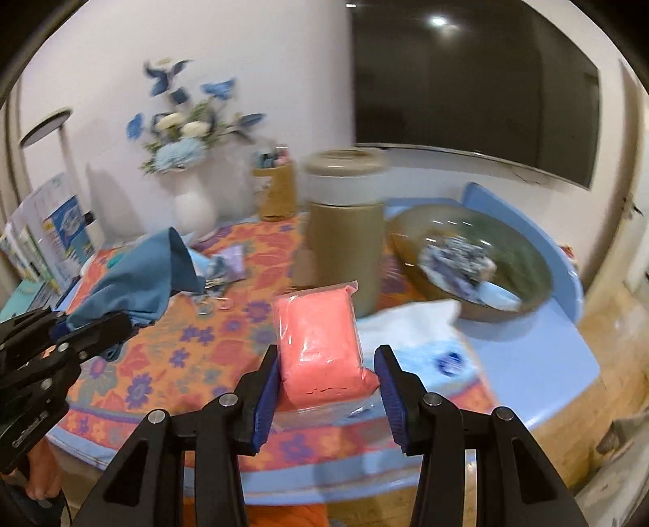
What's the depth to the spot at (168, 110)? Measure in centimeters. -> 35.8 centimeters.
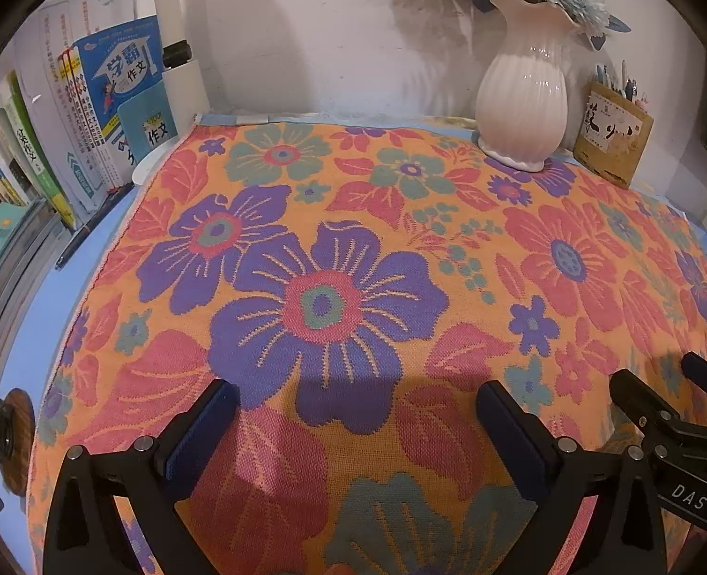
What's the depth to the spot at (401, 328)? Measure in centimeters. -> 12.8 centimeters.
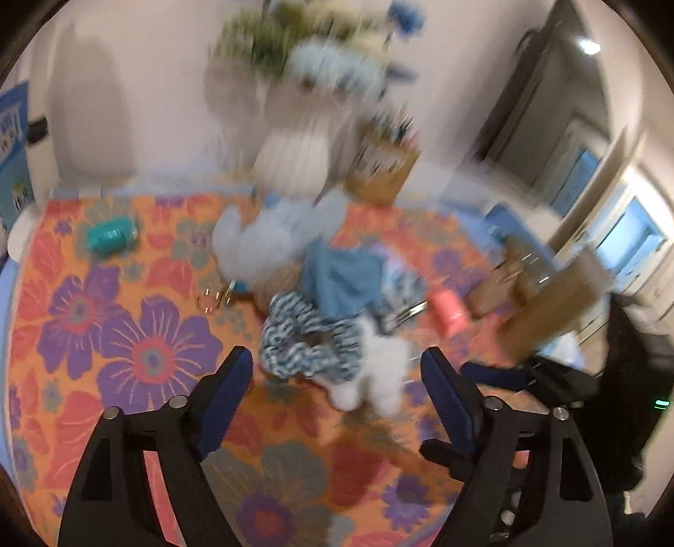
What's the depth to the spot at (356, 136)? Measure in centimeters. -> 39.7 centimeters.
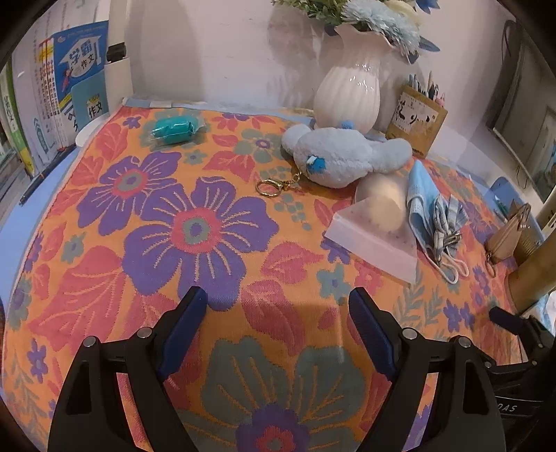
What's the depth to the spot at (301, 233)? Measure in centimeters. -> 16.2 centimeters.
